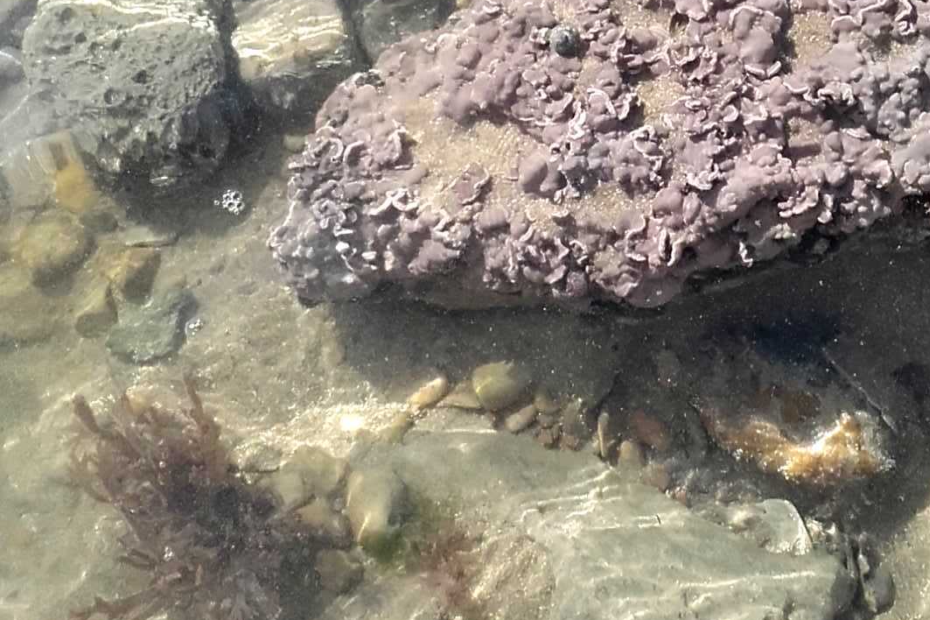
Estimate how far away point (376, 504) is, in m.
1.023
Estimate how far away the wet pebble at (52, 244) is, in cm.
99.2
